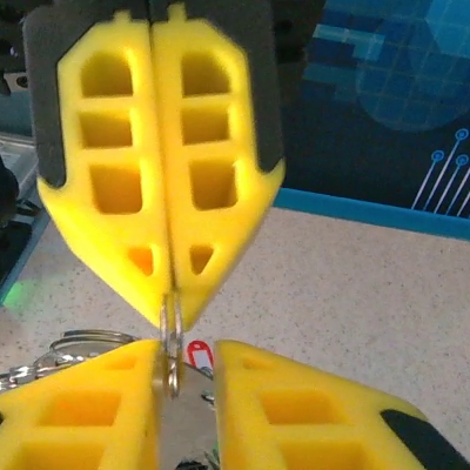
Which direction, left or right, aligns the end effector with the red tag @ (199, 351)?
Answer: I'm going with right.
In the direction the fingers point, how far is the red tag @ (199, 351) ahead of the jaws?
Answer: Close to 25.2 centimetres.
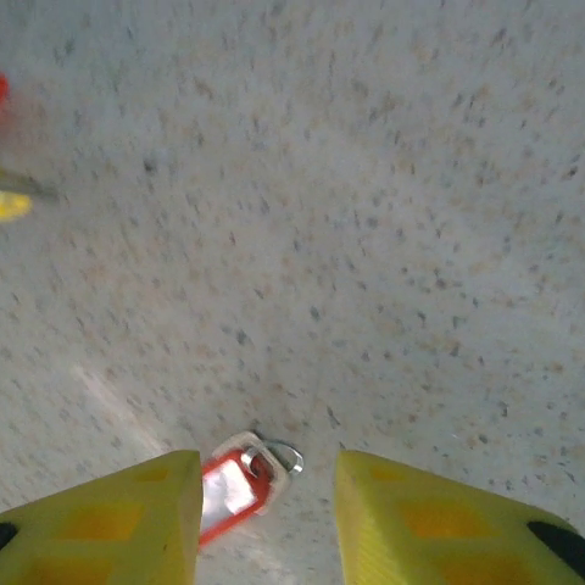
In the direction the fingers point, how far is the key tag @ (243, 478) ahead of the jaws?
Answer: Close to 4.7 centimetres.
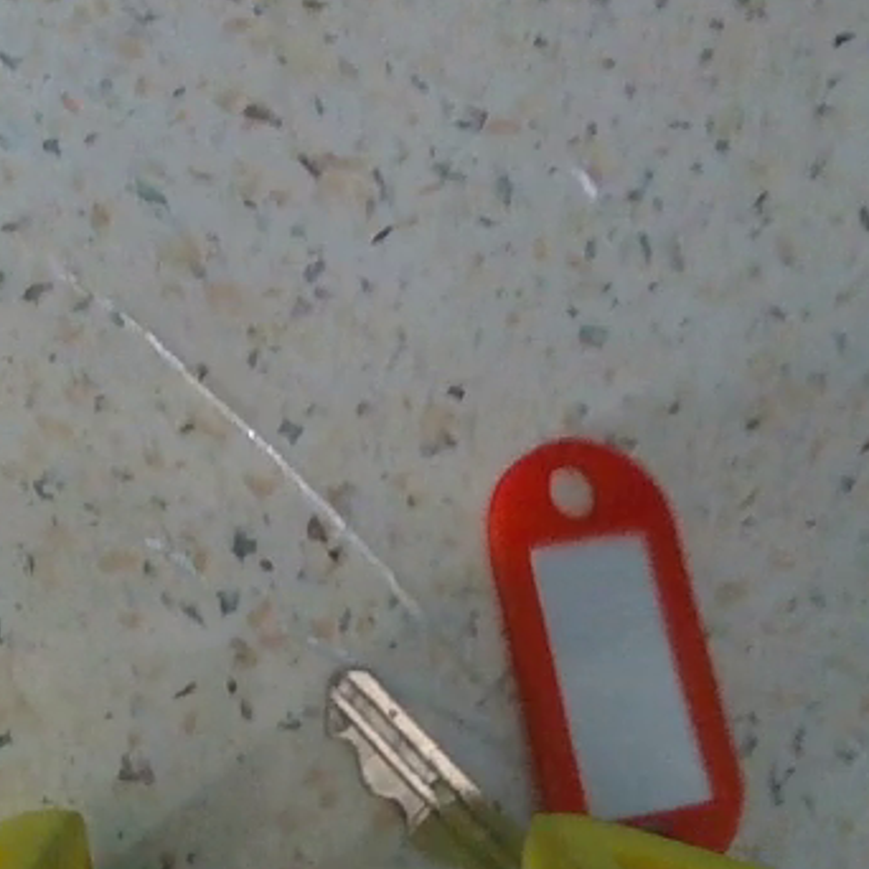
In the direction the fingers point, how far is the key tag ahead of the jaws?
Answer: Close to 2.5 centimetres.
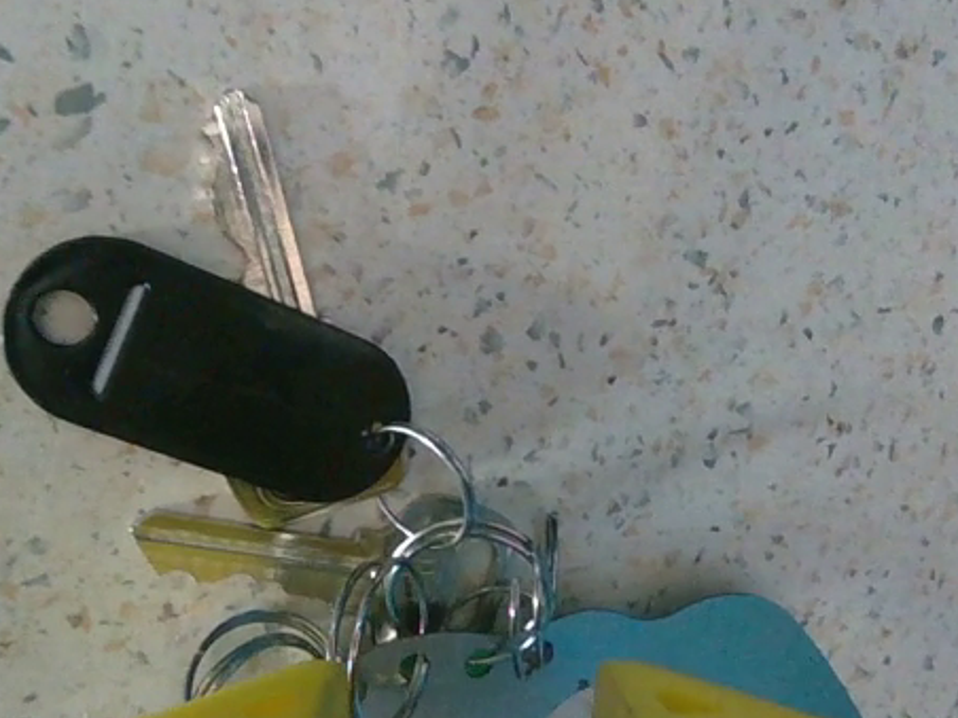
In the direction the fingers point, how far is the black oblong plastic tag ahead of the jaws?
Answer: Close to 1.8 centimetres.
